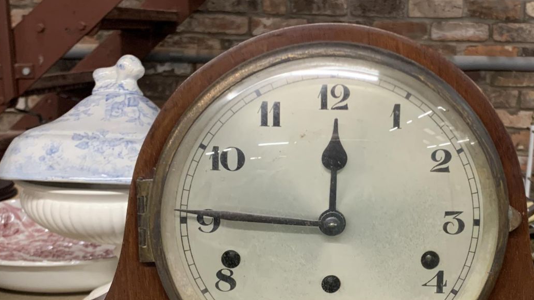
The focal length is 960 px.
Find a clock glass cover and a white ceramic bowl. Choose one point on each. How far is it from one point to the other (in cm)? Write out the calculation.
Clock glass cover: at (329, 215), depth ≈ 57.2 cm
White ceramic bowl: at (20, 251), depth ≈ 96.2 cm
Offset across the image ≈ 32.2 cm
Depth offset = 96.2 − 57.2 = 39.0 cm
Straight-line distance = √(offset across the image² + depth offset²) = √(32.2² + 39.0²) = 50.6 cm
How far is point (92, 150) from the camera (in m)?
0.73
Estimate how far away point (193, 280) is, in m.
0.58
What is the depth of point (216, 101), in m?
0.57
